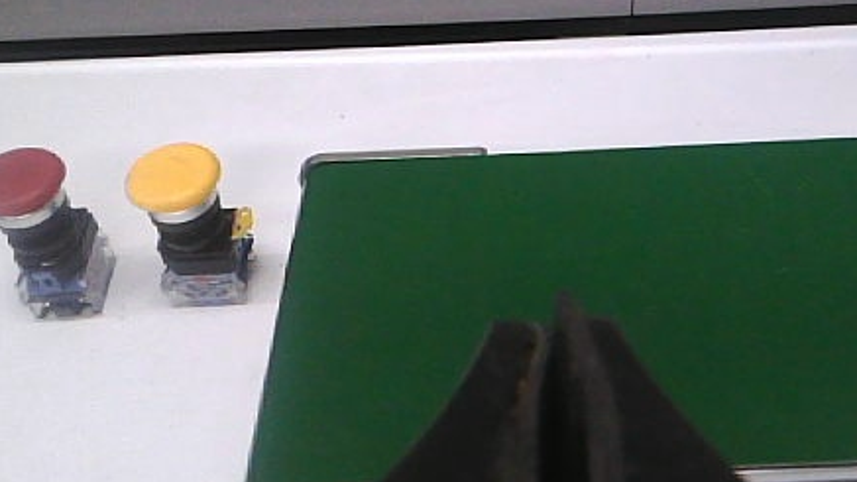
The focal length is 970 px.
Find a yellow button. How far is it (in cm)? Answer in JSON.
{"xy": [173, 180], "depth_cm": 40.1}
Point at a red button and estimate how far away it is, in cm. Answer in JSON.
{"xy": [16, 183], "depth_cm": 39.9}
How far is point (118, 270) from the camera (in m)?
0.46
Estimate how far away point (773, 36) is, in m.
0.58
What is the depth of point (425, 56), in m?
0.58
